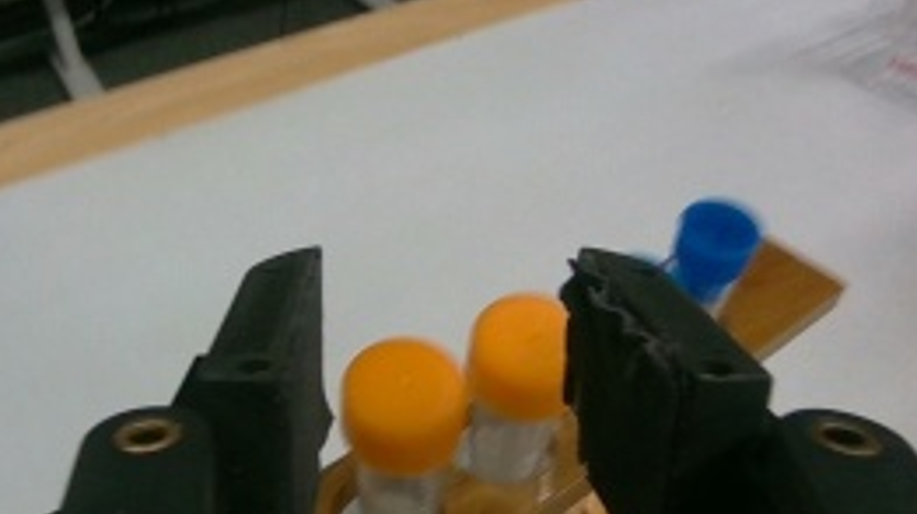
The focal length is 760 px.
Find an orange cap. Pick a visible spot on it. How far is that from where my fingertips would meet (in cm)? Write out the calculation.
Where the fingertips would meet: pixel (447, 331), depth: about 11.2 cm
Orange cap: pixel (400, 382), depth: about 12.3 cm
Forward = object depth - fingertip depth = 12.3 - 11.2 = 1.1 cm
Right of the fingertips: about -0.7 cm
Down from the fingertips: about 0.9 cm
Straight-line distance = sqrt(forward^2 + right^2 + down^2) = sqrt(1.1^2 + (-0.7)^2 + 0.9^2) = 1.6 cm
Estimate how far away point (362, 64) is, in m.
0.494
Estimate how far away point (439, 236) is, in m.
0.342
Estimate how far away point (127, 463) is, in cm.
6.8
